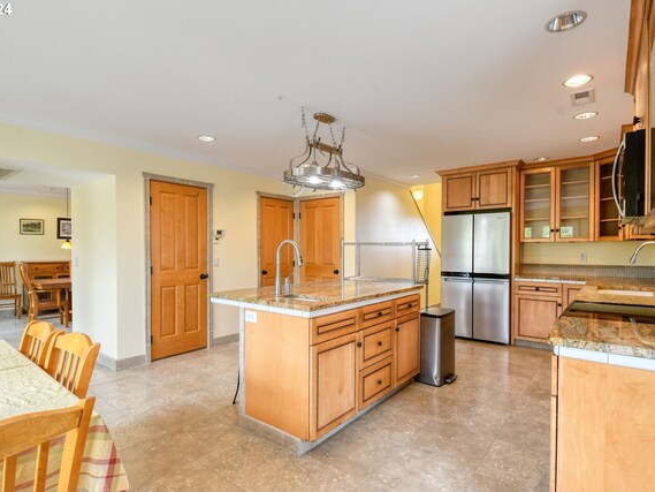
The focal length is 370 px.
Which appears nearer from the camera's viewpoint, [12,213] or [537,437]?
[537,437]

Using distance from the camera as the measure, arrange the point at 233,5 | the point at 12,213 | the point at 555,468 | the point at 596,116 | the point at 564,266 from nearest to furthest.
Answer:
the point at 555,468 < the point at 233,5 < the point at 596,116 < the point at 564,266 < the point at 12,213

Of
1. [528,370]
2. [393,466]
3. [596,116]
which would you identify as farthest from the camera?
[528,370]

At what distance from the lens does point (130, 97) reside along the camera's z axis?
8.93ft

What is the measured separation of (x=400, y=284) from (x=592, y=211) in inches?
109

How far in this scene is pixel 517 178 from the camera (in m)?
4.78

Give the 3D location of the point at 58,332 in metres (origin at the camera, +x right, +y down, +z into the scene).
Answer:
(-1.28, 0.41, 1.78)

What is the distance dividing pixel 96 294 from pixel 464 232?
14.9 feet

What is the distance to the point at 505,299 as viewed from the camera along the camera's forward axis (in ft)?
15.5

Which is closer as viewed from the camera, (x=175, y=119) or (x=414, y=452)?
(x=414, y=452)

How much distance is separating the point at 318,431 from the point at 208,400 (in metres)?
1.24

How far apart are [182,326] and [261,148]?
2.28 meters

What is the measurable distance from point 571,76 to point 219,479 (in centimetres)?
321

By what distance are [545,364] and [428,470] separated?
8.39ft

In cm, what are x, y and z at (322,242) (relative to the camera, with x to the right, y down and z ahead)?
(-7, -5, 561)

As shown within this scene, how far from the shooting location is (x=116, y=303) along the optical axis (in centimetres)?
383

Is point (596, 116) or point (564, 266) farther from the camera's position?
point (564, 266)

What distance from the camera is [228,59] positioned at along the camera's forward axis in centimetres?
218

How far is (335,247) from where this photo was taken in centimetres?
545

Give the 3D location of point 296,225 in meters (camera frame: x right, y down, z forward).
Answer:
(-0.48, -0.32, 5.83)

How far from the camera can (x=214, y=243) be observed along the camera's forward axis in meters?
4.71

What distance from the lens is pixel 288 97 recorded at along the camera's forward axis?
107 inches

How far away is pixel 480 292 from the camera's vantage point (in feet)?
16.1
